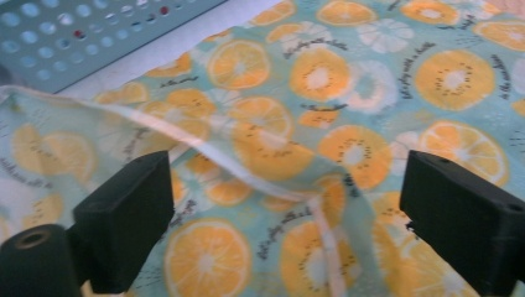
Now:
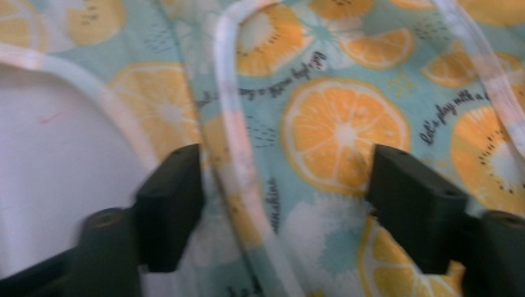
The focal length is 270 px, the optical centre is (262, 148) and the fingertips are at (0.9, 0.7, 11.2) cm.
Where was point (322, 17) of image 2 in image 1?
[195, 172]
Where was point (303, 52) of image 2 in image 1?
[180, 203]
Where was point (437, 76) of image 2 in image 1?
[271, 204]
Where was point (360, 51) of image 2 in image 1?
[219, 194]
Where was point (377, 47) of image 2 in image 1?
[230, 189]
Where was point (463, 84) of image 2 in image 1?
[290, 207]
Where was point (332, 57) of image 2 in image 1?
[200, 202]
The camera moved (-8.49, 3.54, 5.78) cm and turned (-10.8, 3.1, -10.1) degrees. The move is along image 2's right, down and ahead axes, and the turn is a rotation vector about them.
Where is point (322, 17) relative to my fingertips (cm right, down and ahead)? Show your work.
Same point in image 1: (195, 172)
Lens distortion: small
Without the rotation = (195, 172) rotated by (10.8, -3.1, 10.1) degrees = (180, 107)
Disparity in x = 180 - 322 = -142 px
Pixels from centre = 180 - 262 = -82 px
Depth = (focal length * move right - pixels from centre * move ahead) / disparity = (270 * (-8.49) - (-82) * 5.78) / (-142) = (-2292.3 - (-473.96)) / (-142) = -1818.34 / (-142) = 12.8 cm
Right of the camera = (x - centre x) * depth / focal length = (322 - 262) * 12.8 / 270 = 2.8 cm
Down from the camera = (y - centre y) * depth / focal length = (17 - 148) * 12.8 / 270 = -6.2 cm
Offset = (right, down, depth) - fingertips = (2.8, -6.2, 12.8) - (0.9, 0.7, 11.2) = (1.9, -6.9, 1.6) cm
Would the fingertips close on that exact spot? no
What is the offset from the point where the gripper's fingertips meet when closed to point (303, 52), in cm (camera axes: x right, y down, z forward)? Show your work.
Same point in image 1: (180, 203)
Lens distortion: small
Without the rotation = (180, 203) rotated by (10.8, -3.1, 10.1) degrees = (161, 136)
Disparity in x = 161 - 303 = -142 px
Pixels from centre = 161 - 262 = -101 px
Depth = (focal length * move right - pixels from centre * move ahead) / disparity = (270 * (-8.49) - (-101) * 5.78) / (-142) = (-2292.3 - (-583.78)) / (-142) = -1708.52 / (-142) = 12.0 cm
Right of the camera = (x - centre x) * depth / focal length = (303 - 262) * 12.0 / 270 = 1.8 cm
Down from the camera = (y - centre y) * depth / focal length = (52 - 148) * 12.0 / 270 = -4.3 cm
Offset = (right, down, depth) - fingertips = (1.8, -4.3, 12.0) - (0.9, 0.7, 11.2) = (0.9, -5.0, 0.8) cm
Would the fingertips close on that exact spot? no
